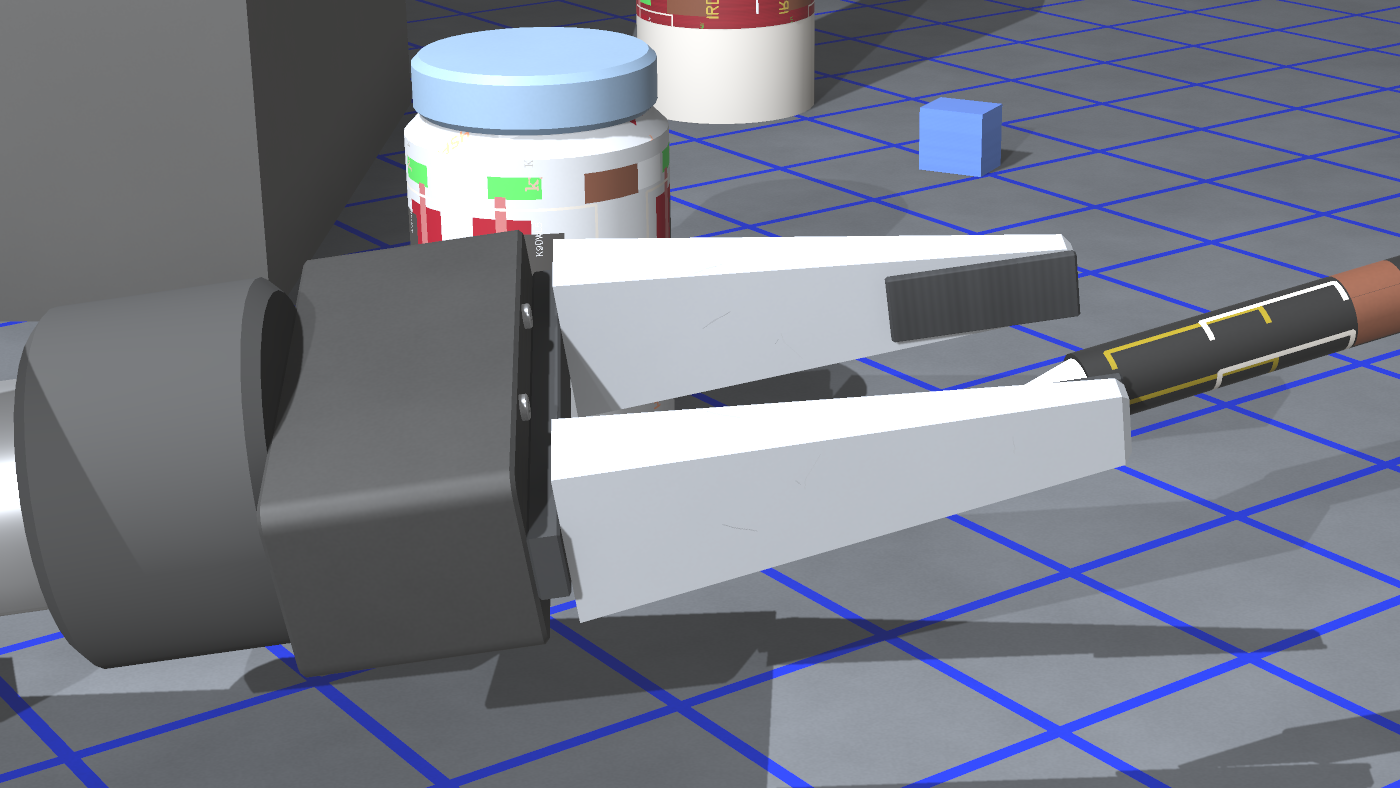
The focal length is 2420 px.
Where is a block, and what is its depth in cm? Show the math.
Position in the image: (960, 136)
Edges: (919, 134), (1000, 139)
Size in pixels = √((1000 − 919)² + (139 − 134)²) = 81 px
Actual size ≈ 3.1 cm
Depth = focal length × actual size / size in pixels = 2420 × 3.1 / 81 = 92.6 cm
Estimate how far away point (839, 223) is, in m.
0.868
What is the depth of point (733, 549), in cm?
43.8
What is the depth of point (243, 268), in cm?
76.7
